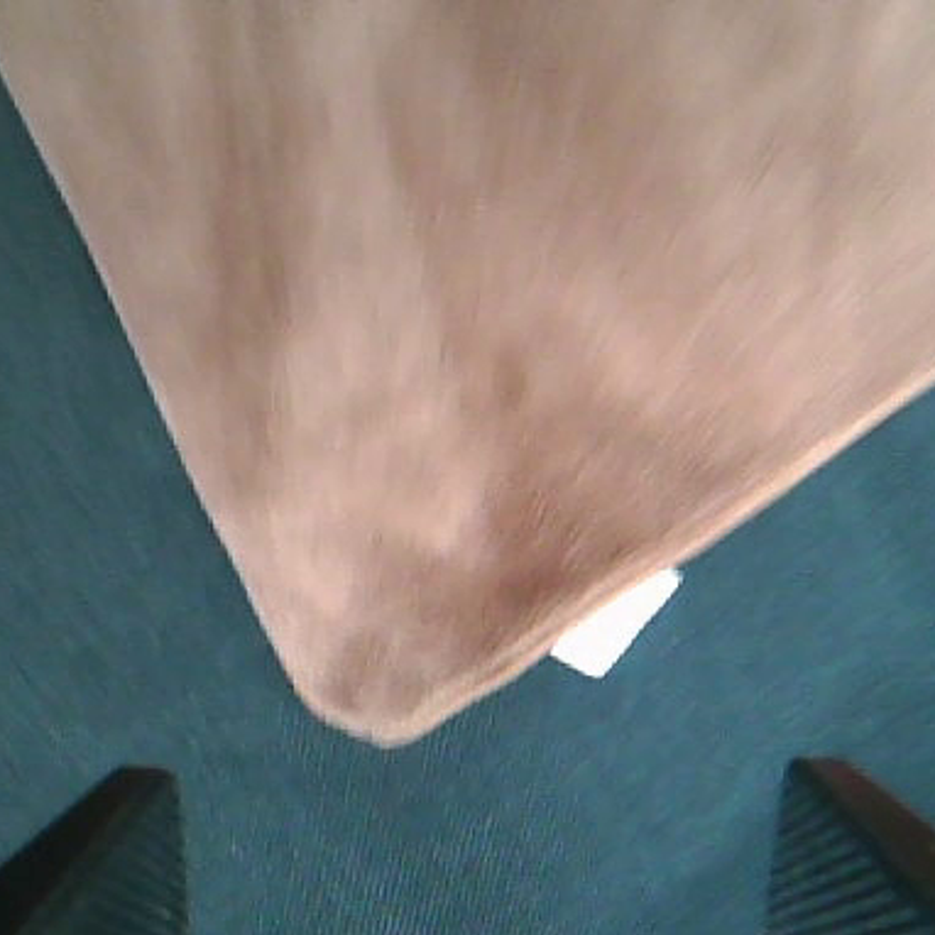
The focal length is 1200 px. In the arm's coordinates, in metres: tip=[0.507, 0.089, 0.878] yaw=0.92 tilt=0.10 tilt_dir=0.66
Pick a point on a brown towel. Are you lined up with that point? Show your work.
Brown towel: at (505, 292)
Going straight down, the gripper lands at: (398, 430)
Error right in the image: about 0.021 m
Error up in the image: about 0.029 m
Image right, in the arm's axes = (cos(yaw), sin(yaw)) = (cos(0.92), sin(0.92)) = (0.606, 0.796)
Image up, in the arm's axes = (-sin(yaw), cos(yaw)) = (-0.796, 0.606)
Move = error right * image right + error up * image up = 0.021 * (0.606, 0.796) + 0.029 * (-0.796, 0.606) = (-0.010, 0.034) m
Goal = tip + move = (0.507, 0.089) + (-0.010, 0.034) = (0.497, 0.123) m
Distance to move = sqrt((-0.010)^2 + 0.034^2) = 0.035 m
Lined up (within 0.02 m)? 0.035 >= 0.02, so no
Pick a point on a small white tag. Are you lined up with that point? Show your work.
Small white tag: at (591, 647)
Going straight down, the gripper lands at: (398, 430)
Error right in the image: about 0.044 m
Error up in the image: about -0.052 m
Image right, in the arm's axes = (cos(yaw), sin(yaw)) = (cos(0.92), sin(0.92)) = (0.606, 0.796)
Image up, in the arm's axes = (-sin(yaw), cos(yaw)) = (-0.796, 0.606)
Move = error right * image right + error up * image up = 0.044 * (0.606, 0.796) + (-0.052) * (-0.796, 0.606) = (0.068, 0.004) m
Goal = tip + move = (0.507, 0.089) + (0.068, 0.004) = (0.575, 0.093) m
Distance to move = sqrt(0.068^2 + 0.004^2) = 0.068 m
Lined up (within 0.02 m)? 0.068 >= 0.02, so no
